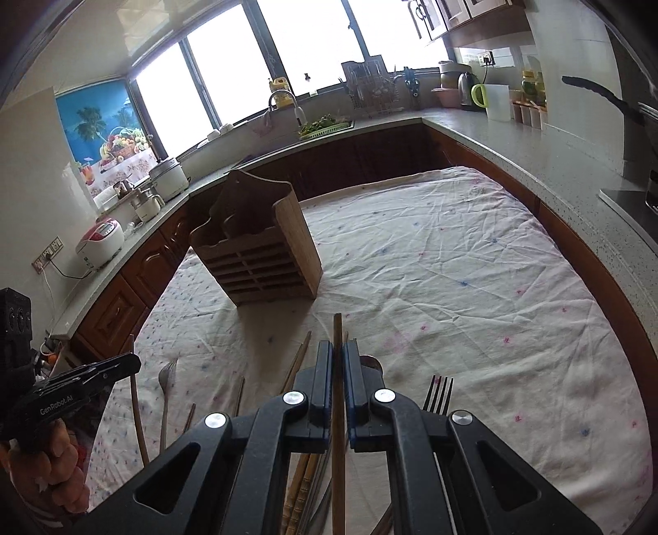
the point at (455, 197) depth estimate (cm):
42.7
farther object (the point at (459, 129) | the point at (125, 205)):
point at (125, 205)
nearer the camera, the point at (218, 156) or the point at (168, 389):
point at (168, 389)
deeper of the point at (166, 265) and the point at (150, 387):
point at (166, 265)
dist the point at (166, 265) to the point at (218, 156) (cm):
107.8
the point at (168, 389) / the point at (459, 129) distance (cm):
101.5
